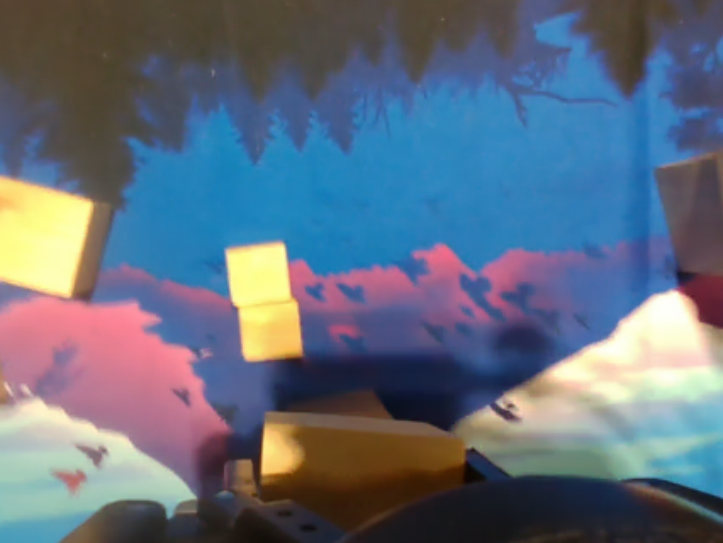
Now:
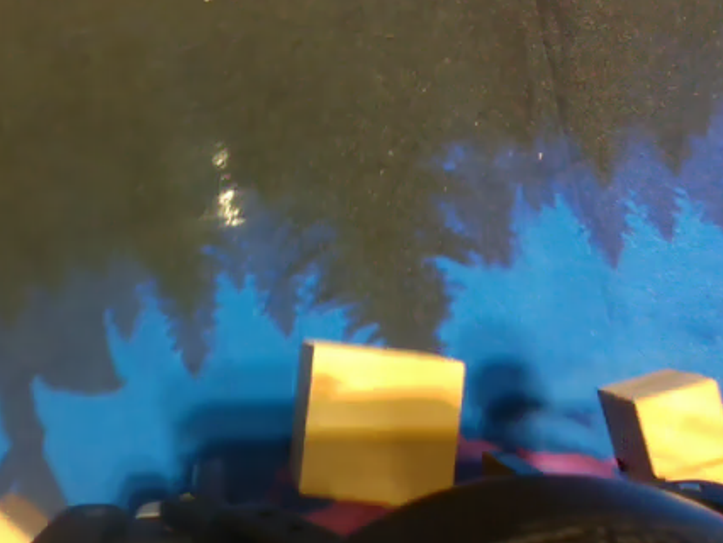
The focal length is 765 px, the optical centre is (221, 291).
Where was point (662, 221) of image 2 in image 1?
[297, 134]
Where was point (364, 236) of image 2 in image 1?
[78, 114]
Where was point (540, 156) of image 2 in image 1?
[213, 74]
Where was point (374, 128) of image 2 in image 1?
[96, 34]
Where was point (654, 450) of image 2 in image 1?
[233, 287]
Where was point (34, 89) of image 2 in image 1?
out of view
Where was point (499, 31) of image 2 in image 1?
out of view
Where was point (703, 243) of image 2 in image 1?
[323, 155]
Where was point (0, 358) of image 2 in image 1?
out of view
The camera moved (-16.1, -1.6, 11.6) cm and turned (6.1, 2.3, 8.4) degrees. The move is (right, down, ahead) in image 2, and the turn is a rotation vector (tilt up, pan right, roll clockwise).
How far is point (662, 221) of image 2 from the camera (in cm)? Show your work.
Match in image 1: (297, 134)
Lens distortion: small
Corrected for the turn = (297, 134) rotated by (-6.1, -2.3, -8.4) degrees = (248, 210)
Shift in x = 248 - 662 = -414 px
Pixels from centre = 248 - 221 = 27 px
Depth = (focal length * move right - pixels from centre * move ahead) / shift = (765 * (-16.1) - 27 * 11.6) / (-414) = (-12316.5 - 313.2) / (-414) = -12629.7 / (-414) = 30.5 cm
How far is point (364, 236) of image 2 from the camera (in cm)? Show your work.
Match in image 1: (78, 114)
Lens distortion: small
Corrected for the turn = (78, 114) rotated by (-6.1, -2.3, -8.4) degrees = (30, 221)
Shift in x = 30 - 364 = -334 px
Pixels from centre = 30 - 221 = -191 px
Depth = (focal length * move right - pixels from centre * move ahead) / shift = (765 * (-16.1) - (-191) * 11.6) / (-334) = (-12316.5 - (-2215.6)) / (-334) = -10100.9 / (-334) = 30.2 cm
